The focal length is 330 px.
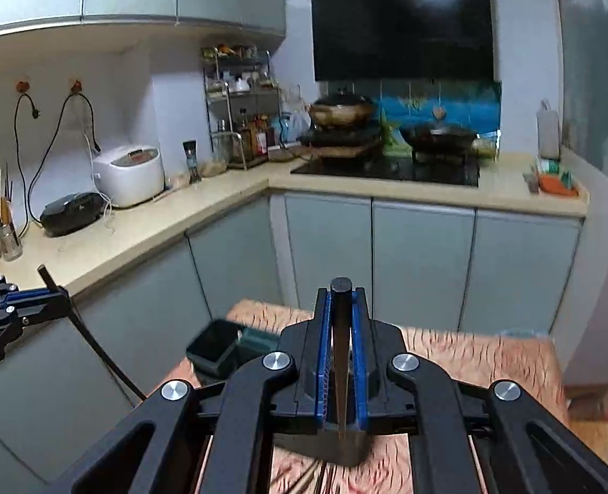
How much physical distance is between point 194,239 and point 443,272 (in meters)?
0.866

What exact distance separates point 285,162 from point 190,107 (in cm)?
52.5

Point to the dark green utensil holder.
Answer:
(216, 348)

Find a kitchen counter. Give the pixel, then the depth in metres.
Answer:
(142, 231), 0.886 metres

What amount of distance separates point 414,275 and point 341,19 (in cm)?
119.0

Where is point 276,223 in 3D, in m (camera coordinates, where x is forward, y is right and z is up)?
(1.383, -0.119, 0.100)

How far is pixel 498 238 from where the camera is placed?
0.942 m

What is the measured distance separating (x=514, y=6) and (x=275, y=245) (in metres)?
1.574

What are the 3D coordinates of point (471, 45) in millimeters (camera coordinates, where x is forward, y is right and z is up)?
(1034, 679, 834)

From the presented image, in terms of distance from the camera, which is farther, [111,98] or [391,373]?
[111,98]

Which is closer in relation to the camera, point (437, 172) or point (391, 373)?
point (391, 373)

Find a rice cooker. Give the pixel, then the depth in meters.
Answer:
[128,174], 1.043 meters

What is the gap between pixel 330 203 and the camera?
120.3 centimetres

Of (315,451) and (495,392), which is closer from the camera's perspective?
(495,392)

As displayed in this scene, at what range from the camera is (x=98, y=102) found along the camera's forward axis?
1.146 meters

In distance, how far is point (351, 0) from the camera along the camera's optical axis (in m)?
1.172

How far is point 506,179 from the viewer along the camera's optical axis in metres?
1.034

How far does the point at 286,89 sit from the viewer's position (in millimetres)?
1659

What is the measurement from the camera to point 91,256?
759mm

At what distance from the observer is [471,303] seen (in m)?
1.096
